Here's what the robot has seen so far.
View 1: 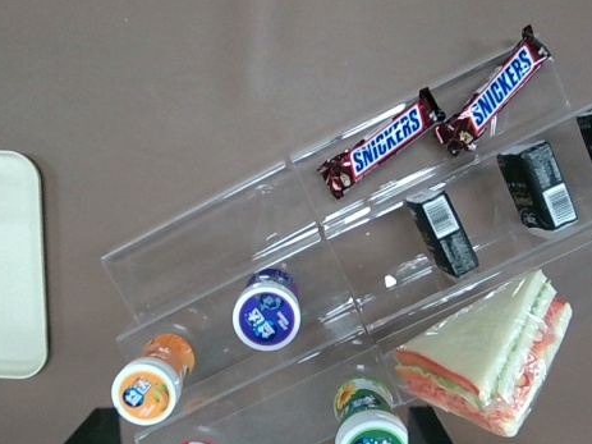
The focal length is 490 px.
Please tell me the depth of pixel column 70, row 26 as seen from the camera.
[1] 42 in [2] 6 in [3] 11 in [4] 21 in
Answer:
4
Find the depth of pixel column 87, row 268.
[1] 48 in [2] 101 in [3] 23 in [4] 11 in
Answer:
3
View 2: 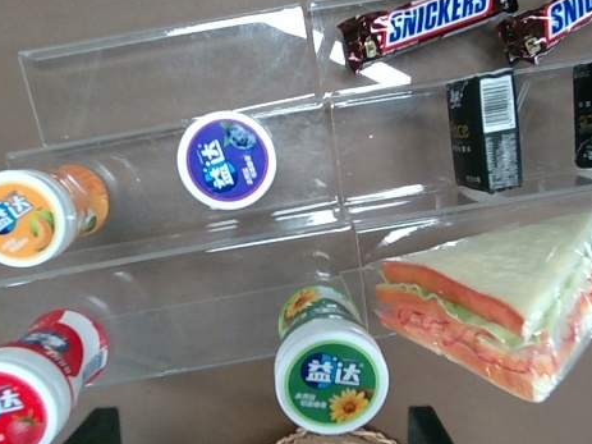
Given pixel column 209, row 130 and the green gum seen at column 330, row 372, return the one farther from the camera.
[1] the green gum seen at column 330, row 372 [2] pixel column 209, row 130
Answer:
2
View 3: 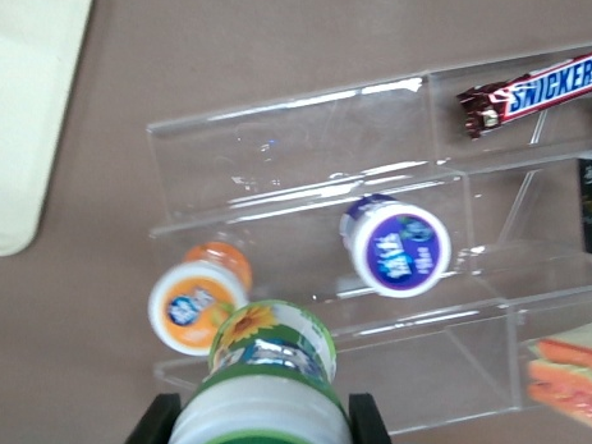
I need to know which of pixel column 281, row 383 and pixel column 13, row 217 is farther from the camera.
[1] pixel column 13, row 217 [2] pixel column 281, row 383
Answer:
1
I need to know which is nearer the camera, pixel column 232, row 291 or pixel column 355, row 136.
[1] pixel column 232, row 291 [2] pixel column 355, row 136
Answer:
1
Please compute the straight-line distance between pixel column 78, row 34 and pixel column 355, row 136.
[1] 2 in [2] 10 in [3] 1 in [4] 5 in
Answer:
2
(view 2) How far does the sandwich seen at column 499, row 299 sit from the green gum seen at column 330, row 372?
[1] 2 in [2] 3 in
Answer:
2
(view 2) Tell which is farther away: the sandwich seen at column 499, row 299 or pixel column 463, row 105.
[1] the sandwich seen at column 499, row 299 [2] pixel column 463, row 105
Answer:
2
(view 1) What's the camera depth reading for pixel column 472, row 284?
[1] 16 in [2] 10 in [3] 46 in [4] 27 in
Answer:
1
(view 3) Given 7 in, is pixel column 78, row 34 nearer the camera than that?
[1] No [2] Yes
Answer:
1
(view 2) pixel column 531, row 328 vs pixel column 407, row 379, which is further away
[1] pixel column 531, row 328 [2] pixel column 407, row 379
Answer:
2
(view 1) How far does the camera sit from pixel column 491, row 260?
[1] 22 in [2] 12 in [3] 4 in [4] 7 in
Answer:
1
